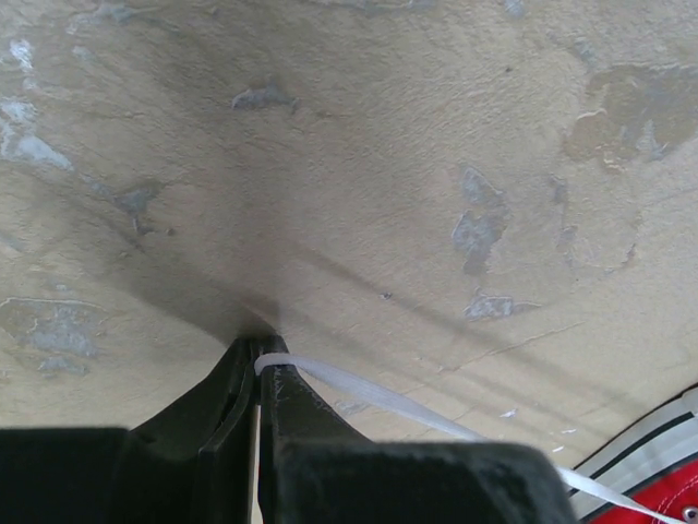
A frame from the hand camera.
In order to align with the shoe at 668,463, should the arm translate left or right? right
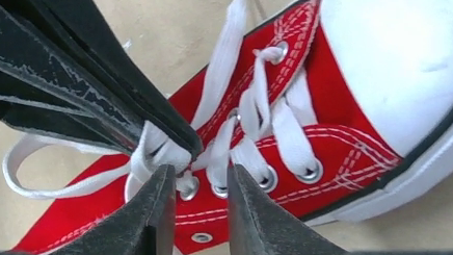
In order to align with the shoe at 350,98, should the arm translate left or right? right
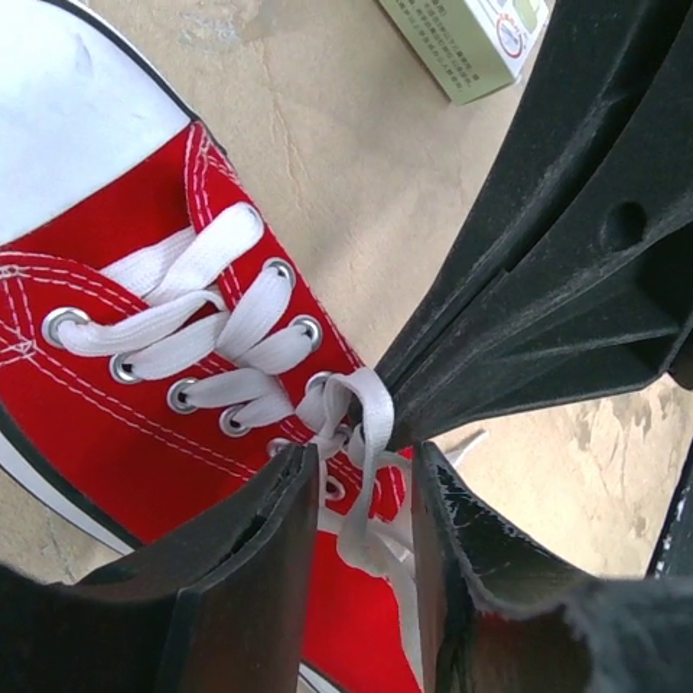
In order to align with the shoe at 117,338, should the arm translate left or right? left
